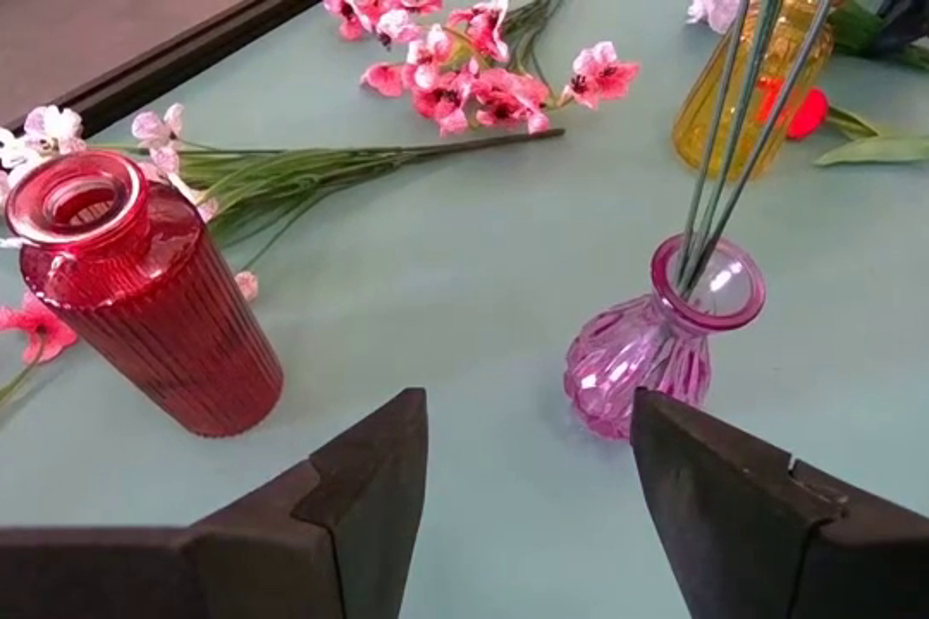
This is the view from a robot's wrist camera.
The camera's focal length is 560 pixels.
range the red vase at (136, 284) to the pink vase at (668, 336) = 6.7 inches
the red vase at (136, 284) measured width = 2.1 inches
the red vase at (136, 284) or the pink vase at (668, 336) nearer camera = the red vase
